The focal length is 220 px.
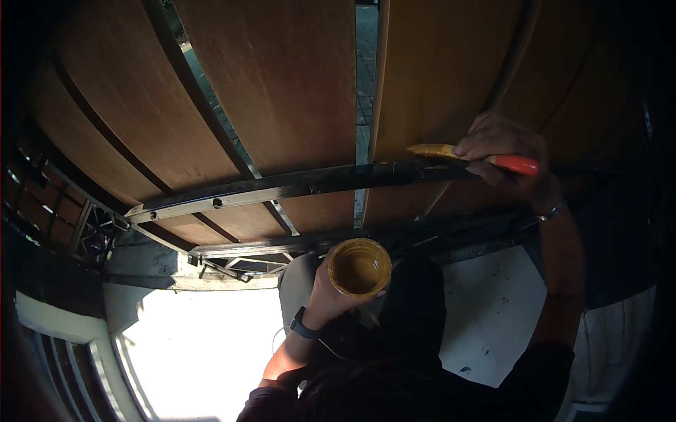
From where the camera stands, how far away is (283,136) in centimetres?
23.6

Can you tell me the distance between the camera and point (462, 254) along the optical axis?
877mm

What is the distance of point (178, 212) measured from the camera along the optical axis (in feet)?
1.02

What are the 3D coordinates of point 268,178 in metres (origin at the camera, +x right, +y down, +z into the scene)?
(-0.094, -0.054, 0.299)

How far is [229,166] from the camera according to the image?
26.7 centimetres

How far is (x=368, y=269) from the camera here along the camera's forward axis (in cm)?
35.3

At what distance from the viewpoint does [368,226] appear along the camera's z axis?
0.53m

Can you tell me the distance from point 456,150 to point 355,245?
0.671ft

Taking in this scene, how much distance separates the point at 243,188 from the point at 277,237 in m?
0.27

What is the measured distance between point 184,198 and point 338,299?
29.9cm

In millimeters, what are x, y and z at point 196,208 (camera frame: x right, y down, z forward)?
(-233, -13, 313)

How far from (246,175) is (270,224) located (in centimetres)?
16.3

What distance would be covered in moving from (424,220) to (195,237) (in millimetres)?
602

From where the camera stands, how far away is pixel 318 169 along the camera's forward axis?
30.2 cm

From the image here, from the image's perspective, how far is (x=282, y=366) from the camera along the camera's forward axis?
335mm

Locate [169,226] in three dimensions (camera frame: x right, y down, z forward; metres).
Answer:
(-0.388, 0.024, 0.400)

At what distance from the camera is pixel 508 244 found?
2.865ft
